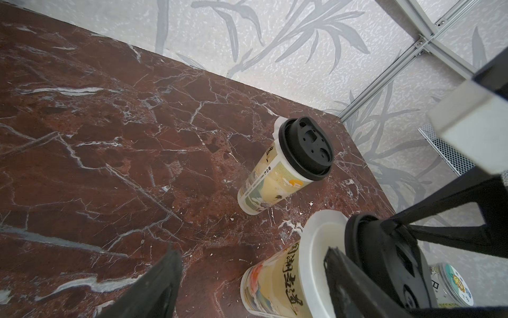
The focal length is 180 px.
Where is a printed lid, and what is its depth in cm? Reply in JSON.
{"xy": [456, 283], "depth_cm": 40.2}
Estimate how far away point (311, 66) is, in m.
0.64
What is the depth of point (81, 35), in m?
0.38
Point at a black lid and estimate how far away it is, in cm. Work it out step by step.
Location: (305, 145)
Edges: (286, 121), (327, 174)
Apparent size = √((327 - 286)² + (174 - 121)²) = 67 px
Physical size ≈ 8.8 cm
Distance = focal length × physical size / apparent size = 180 × 8.8 / 67 = 23.6 cm
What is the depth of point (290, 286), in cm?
16.9
